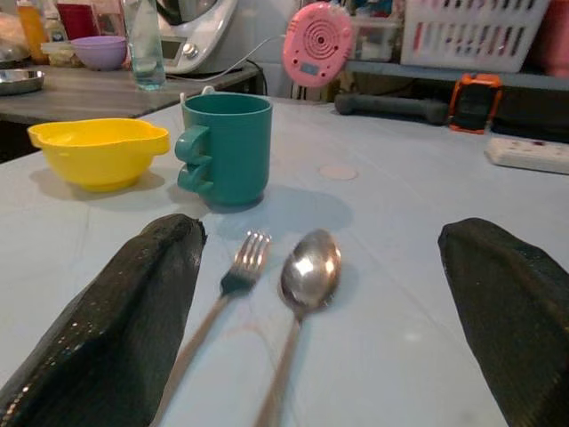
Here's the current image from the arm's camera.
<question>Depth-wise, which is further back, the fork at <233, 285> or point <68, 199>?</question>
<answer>point <68, 199></answer>
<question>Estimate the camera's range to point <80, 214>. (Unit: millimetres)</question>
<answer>332 millimetres</answer>
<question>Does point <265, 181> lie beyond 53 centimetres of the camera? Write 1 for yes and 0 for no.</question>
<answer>0</answer>
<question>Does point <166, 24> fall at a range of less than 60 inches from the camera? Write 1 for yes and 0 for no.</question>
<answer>1</answer>
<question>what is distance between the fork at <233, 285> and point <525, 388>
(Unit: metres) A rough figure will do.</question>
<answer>0.20 metres</answer>
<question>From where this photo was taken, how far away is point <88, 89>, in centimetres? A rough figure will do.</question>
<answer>81 centimetres</answer>
